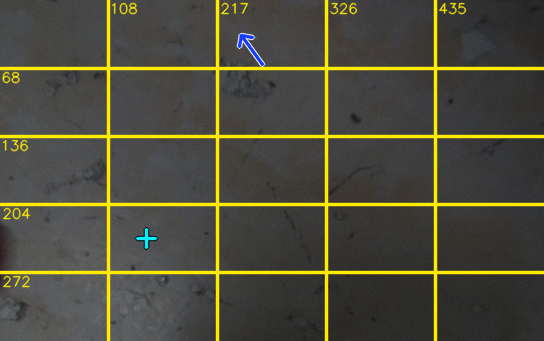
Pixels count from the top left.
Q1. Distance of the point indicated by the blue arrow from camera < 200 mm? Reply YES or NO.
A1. YES.

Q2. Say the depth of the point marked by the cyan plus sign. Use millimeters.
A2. 107 mm.

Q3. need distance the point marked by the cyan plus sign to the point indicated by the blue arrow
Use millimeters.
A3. 51 mm.

